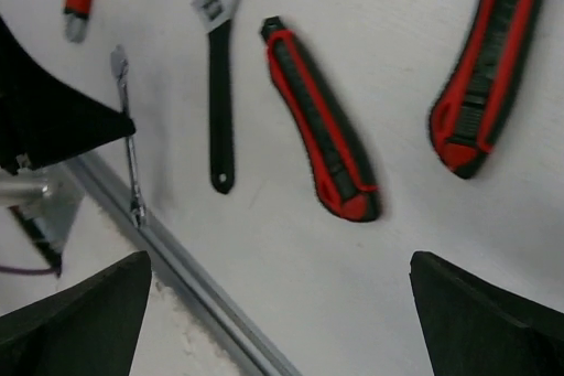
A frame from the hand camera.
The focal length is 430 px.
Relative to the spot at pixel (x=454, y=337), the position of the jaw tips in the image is higher.
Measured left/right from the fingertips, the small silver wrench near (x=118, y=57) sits 15.7 cm left.
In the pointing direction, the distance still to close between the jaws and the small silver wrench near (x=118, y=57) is 29.8 cm.
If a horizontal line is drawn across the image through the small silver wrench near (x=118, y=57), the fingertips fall below it.
